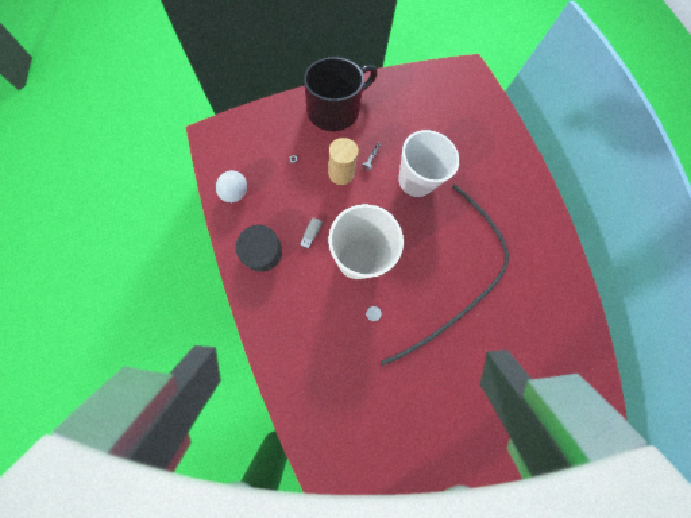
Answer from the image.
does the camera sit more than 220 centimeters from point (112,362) No
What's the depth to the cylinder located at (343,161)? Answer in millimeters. 396 millimeters
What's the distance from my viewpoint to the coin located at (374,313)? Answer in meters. 0.431 meters
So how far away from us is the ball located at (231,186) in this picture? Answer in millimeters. 413 millimeters
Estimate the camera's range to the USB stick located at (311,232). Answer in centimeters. 43.8 centimeters
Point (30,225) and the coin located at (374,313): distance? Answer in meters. 1.566 meters
